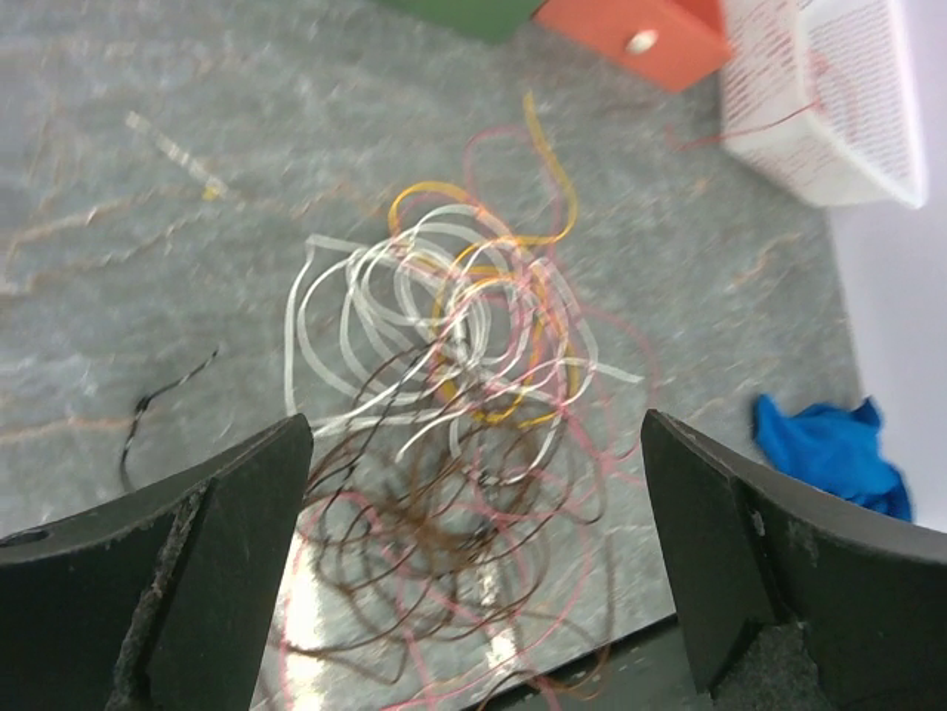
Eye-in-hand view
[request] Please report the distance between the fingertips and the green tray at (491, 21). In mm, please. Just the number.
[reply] 366
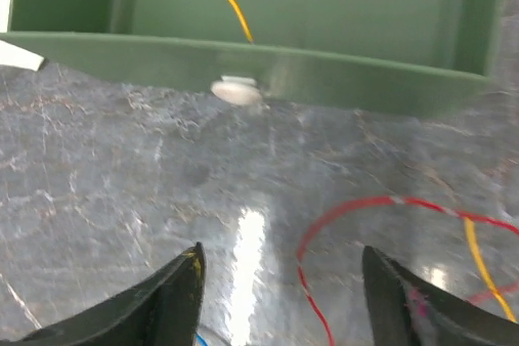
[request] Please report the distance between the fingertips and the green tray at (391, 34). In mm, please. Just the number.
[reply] 117
